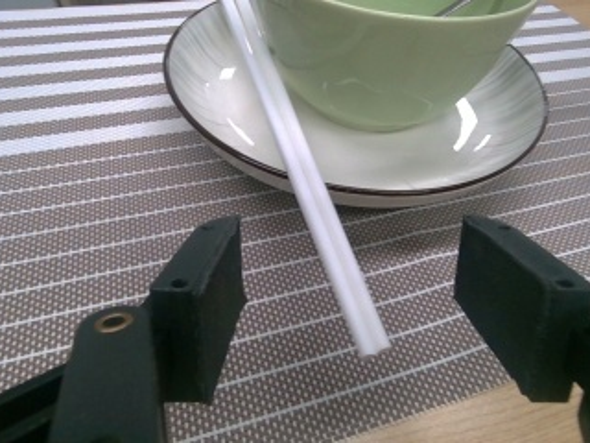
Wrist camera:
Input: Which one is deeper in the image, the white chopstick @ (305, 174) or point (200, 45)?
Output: point (200, 45)
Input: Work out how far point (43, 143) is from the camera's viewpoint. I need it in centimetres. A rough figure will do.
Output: ~19 cm
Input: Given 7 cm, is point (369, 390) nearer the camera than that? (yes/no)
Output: no
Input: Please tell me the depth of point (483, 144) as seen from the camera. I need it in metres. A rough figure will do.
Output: ~0.19 m
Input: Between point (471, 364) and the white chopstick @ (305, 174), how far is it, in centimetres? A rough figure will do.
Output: ~8 cm
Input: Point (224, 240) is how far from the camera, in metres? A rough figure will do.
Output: ~0.09 m
